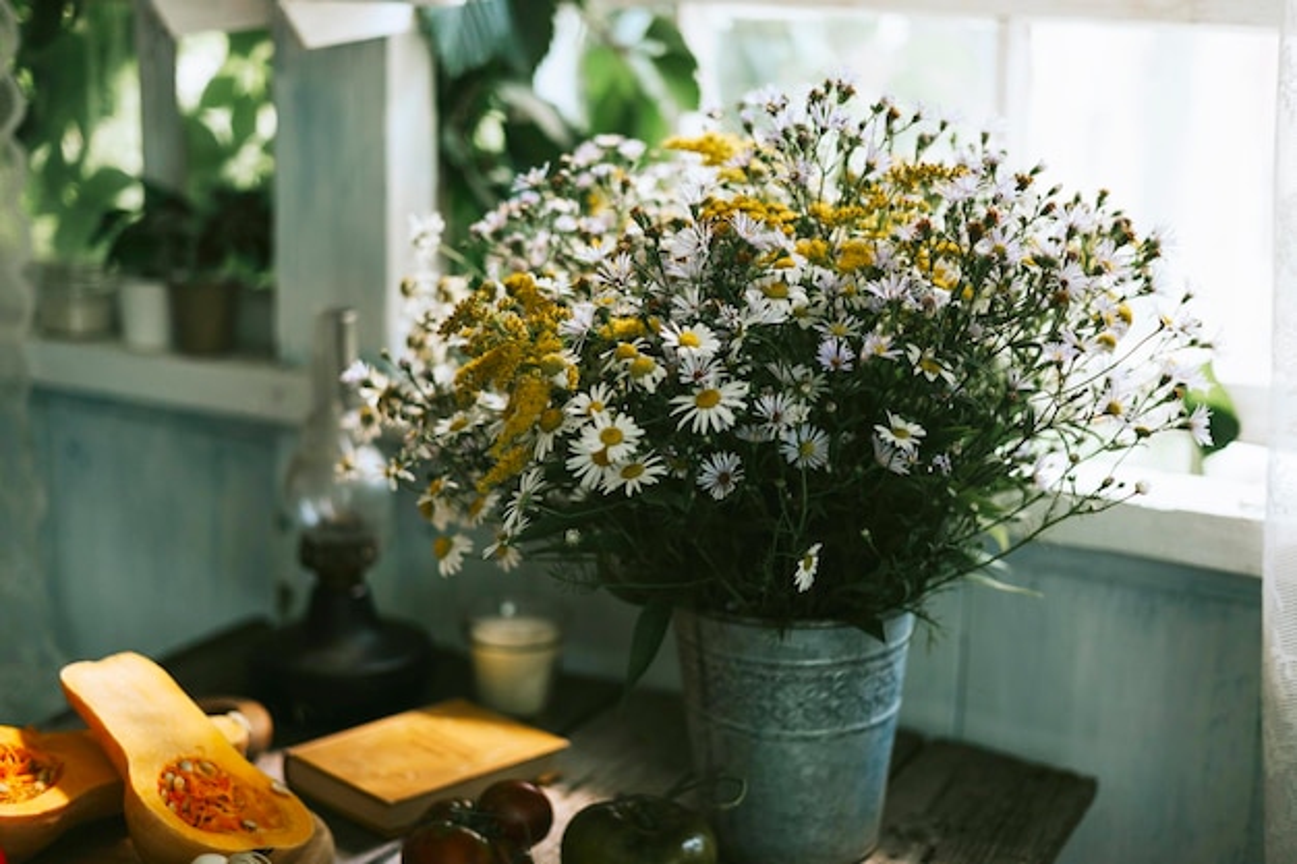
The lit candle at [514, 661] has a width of 6 cm.
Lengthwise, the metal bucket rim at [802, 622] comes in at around 16 cm.
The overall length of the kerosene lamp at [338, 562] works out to 32 cm.
